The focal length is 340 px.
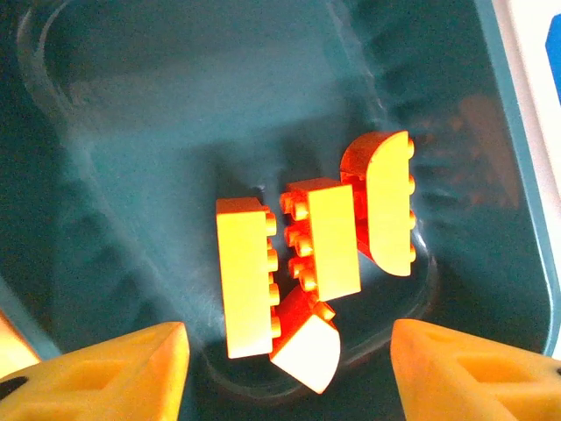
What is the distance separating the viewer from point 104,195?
150mm

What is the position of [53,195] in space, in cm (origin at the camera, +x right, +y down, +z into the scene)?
(-8.7, -0.6, 12.8)

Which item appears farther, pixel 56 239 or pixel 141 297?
pixel 141 297

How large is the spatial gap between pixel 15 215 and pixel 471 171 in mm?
164

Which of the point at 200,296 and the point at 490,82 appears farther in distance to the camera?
the point at 200,296

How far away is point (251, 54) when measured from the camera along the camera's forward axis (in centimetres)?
15.1

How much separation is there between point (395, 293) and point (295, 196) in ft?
0.284

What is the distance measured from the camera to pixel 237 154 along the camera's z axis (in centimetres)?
15.9

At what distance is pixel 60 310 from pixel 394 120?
6.10 inches

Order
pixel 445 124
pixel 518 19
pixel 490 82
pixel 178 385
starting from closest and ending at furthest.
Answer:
pixel 178 385 → pixel 490 82 → pixel 445 124 → pixel 518 19

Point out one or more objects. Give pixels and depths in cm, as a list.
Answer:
- teal bowl (106, 175): 14.9 cm

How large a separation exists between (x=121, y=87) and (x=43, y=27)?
3.4 cm

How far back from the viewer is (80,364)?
6.9cm

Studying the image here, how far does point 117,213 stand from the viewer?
0.152m

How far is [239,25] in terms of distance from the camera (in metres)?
0.147

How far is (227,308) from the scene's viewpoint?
13.9cm

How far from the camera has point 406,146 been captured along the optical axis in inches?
5.53

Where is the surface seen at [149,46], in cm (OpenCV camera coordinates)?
(-5.7, -6.9, 14.3)
